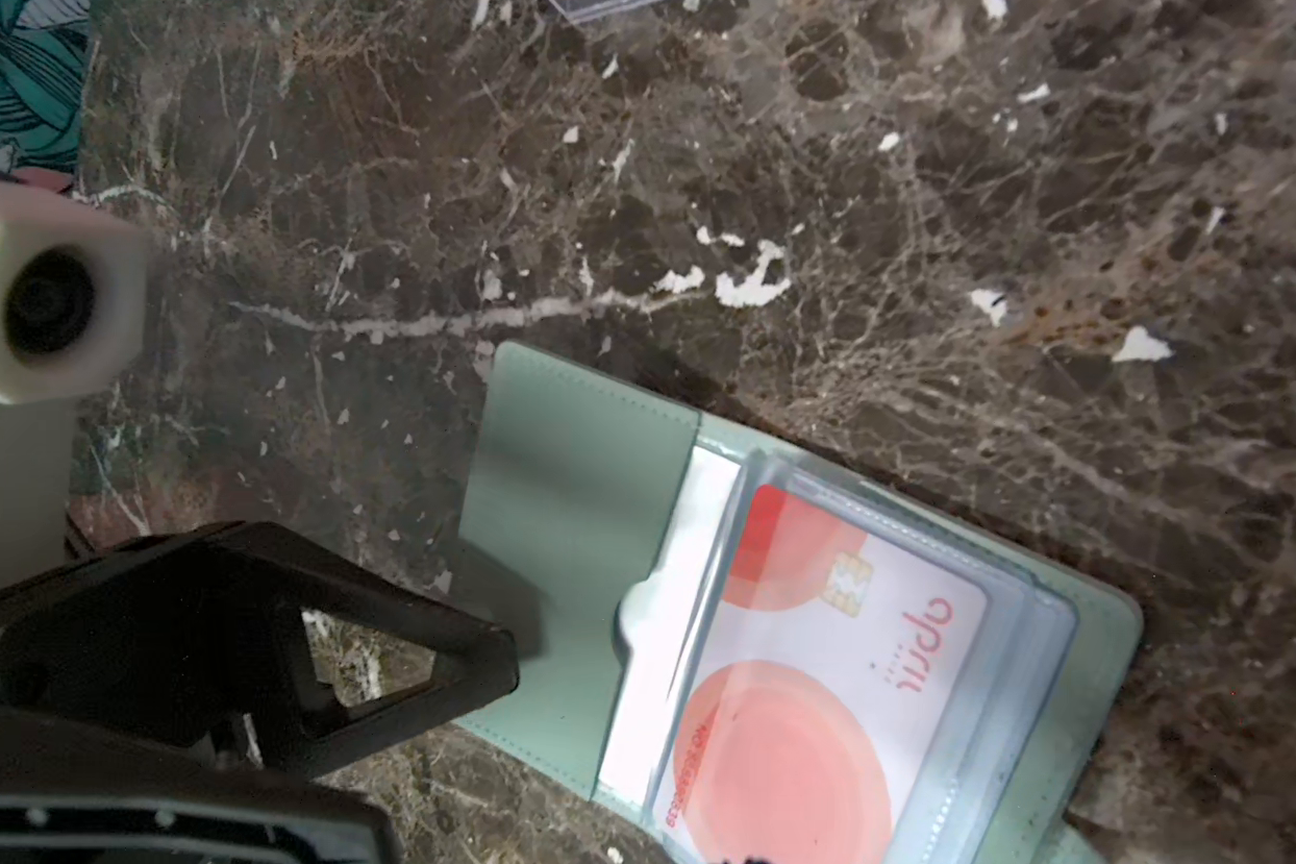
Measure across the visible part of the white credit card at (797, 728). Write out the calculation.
Real size ≈ 5.5 cm
Opposite edges: (689, 684), (917, 778)
Size in the image = sqrt((917 - 689)^2 + (778 - 684)^2) = 247 px
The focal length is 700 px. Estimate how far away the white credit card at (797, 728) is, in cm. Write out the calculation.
Depth = focal length * real size / size in the image = 700 * 5.5 / 247 = 15.6 cm
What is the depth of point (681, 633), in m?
0.170
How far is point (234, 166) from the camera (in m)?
0.330
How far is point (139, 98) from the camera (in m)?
0.398
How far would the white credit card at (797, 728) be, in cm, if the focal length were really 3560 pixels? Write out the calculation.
Depth = focal length * real size / size in the image = 3560 * 5.5 / 247 = 79.3 cm
